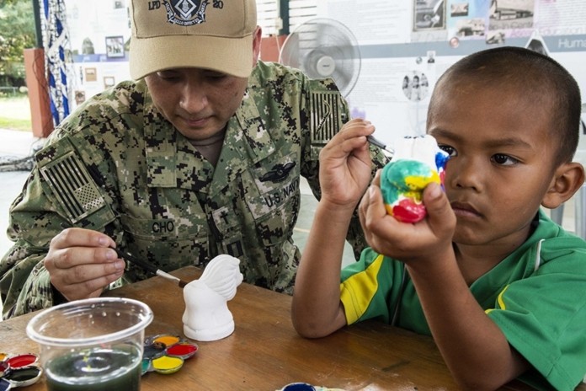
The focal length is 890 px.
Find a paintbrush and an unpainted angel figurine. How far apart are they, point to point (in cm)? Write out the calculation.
Paintbrush: at (149, 267), depth ~ 107.6 cm
Unpainted angel figurine: at (211, 300), depth ~ 96.8 cm
Difference across the image ~ 8.9 cm
Depth difference = 107.6 - 96.8 = 10.8 cm
Straight-line distance = sqrt(difference across the image**2 + depth difference**2) = sqrt(8.9**2 + 10.8**2) = 14.0 cm
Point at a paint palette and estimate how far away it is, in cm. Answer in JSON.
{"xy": [166, 353], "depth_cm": 92.2}
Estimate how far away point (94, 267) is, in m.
1.02
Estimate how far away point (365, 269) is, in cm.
105.0
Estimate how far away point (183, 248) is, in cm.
128.4
